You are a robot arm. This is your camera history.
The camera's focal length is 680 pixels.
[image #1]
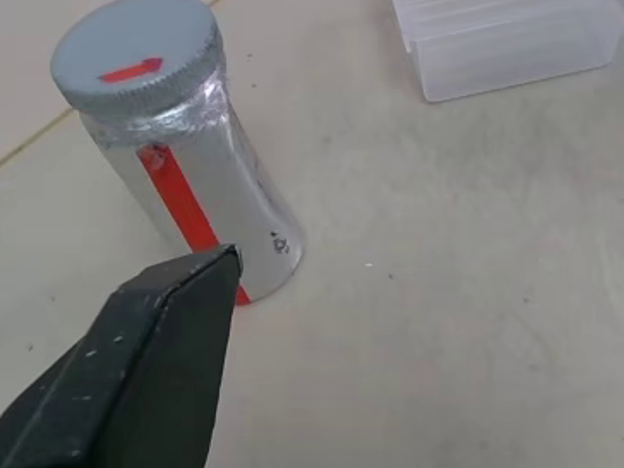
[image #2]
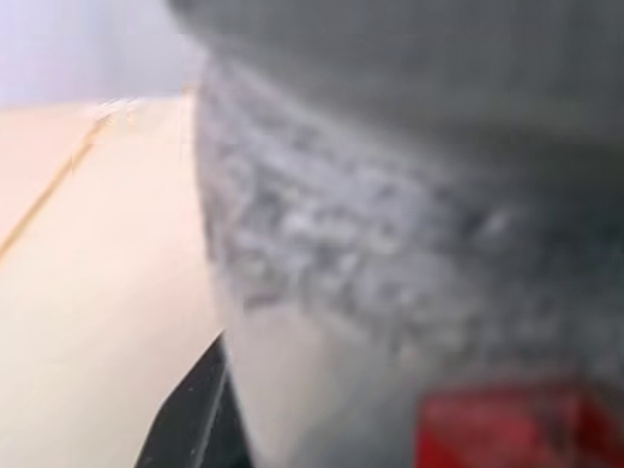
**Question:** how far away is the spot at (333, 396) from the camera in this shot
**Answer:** 6.3 cm

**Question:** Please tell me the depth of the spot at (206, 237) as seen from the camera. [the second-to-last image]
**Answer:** 23.4 cm

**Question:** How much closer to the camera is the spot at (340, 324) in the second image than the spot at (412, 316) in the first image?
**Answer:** 18.1 cm

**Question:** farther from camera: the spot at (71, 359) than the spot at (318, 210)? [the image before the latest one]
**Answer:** nope

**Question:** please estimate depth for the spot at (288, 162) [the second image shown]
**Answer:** 6.4 cm

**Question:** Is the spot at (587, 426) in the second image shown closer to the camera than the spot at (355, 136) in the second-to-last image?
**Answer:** yep

